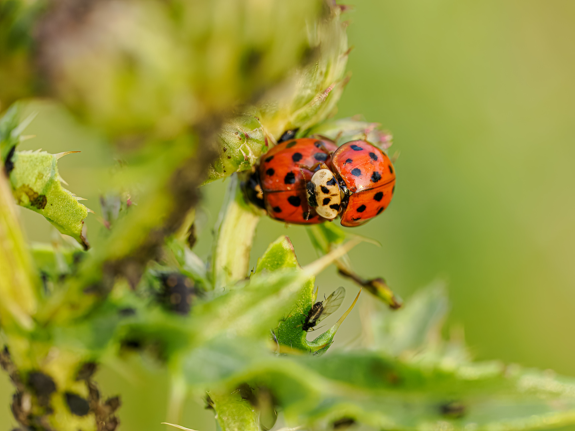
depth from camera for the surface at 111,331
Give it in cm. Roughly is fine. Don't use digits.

Four centimetres.

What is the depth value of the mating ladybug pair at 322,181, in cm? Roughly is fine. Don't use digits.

Six centimetres.

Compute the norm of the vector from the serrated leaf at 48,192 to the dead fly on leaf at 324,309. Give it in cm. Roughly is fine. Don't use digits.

Two centimetres.

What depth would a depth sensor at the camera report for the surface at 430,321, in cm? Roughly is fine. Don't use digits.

Eight centimetres.

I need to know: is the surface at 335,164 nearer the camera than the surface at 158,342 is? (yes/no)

No.

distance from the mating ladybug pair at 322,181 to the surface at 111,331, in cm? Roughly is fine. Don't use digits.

Three centimetres.

